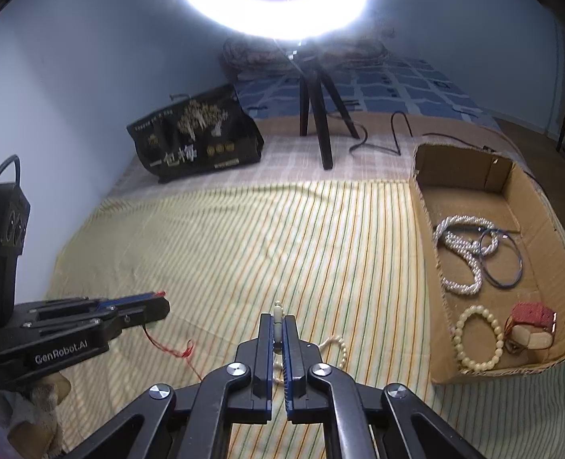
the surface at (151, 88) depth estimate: 637 millimeters.
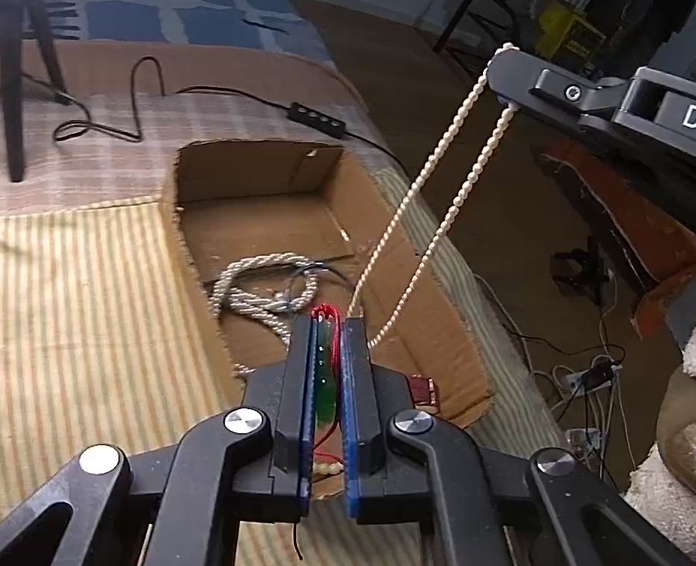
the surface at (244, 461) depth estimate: 78 millimeters.
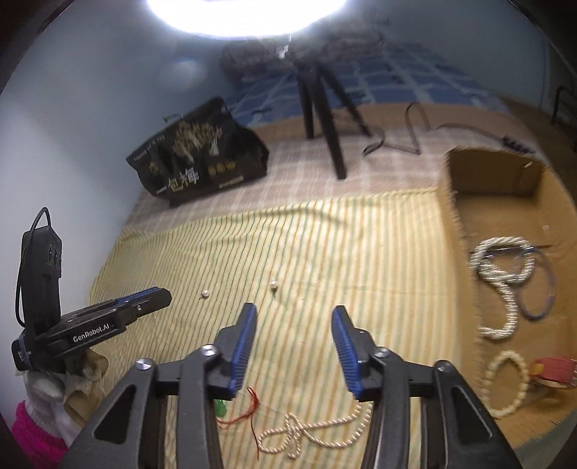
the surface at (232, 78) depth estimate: 815 millimeters.
